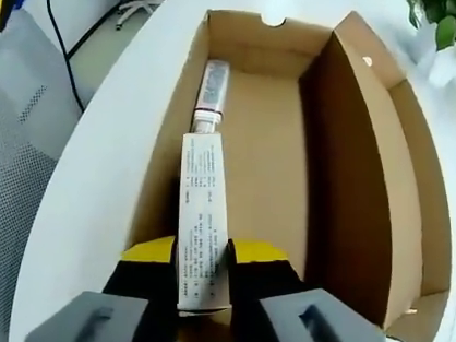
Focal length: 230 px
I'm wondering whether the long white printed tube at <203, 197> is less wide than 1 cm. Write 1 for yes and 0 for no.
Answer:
0
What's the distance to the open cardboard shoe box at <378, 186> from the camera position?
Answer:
12.4 cm.
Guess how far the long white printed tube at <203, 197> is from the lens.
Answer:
13.3 cm.
